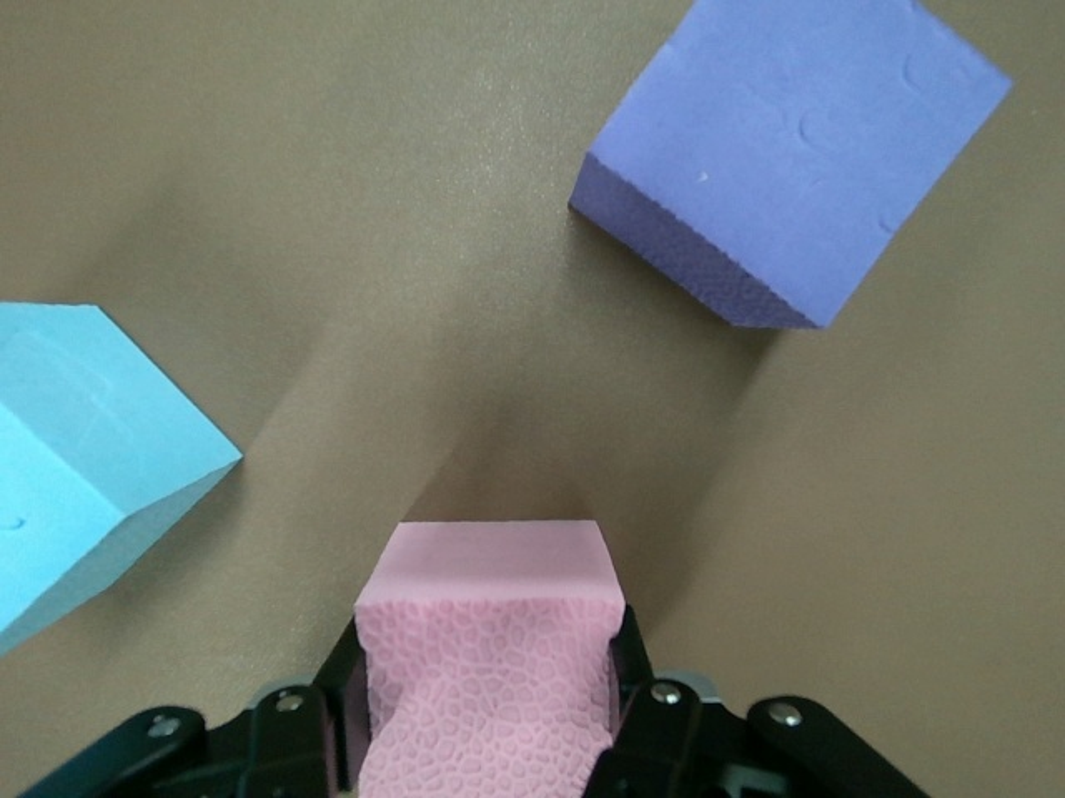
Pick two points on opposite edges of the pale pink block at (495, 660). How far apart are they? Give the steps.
True span ≈ 5.0 cm
Opposite edges: (368, 660), (608, 660)
Span in pixels = 608 - 368 = 240 px
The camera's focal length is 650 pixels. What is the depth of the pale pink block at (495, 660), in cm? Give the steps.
Depth = focal length · true span / span in pixels = 650 · 5.0 / 240 = 13.5 cm
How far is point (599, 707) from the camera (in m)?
0.14
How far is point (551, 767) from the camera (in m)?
0.13
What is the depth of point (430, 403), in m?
0.19
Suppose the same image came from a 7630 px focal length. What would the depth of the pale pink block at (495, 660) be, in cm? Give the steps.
Depth = focal length · true span / span in pixels = 7630 · 5.0 / 240 = 159.0 cm
